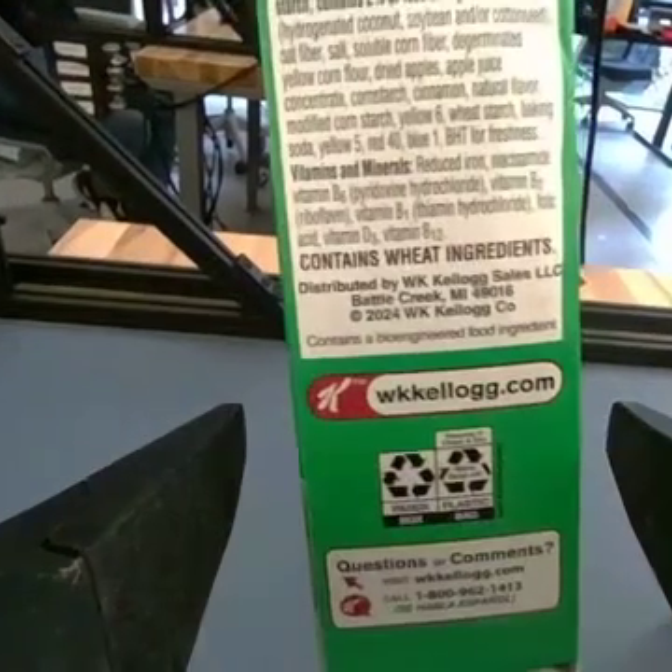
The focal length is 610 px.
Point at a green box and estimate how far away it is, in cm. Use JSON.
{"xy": [419, 86], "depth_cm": 8.2}
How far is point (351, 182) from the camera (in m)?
0.084
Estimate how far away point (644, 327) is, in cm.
55.8
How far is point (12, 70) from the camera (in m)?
0.380
